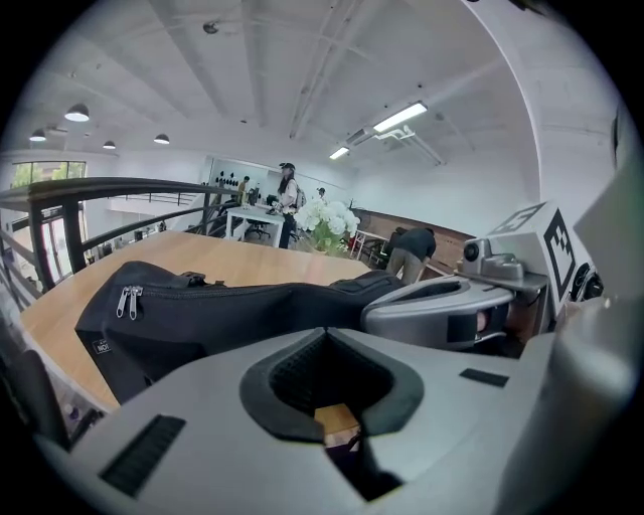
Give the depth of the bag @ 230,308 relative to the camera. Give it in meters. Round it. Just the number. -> 0.13
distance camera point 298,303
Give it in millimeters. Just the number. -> 159
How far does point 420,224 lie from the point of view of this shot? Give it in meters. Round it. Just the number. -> 3.01
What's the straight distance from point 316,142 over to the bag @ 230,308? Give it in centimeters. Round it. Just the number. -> 592
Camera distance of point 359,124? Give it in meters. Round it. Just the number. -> 2.98
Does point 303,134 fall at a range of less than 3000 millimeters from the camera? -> No.
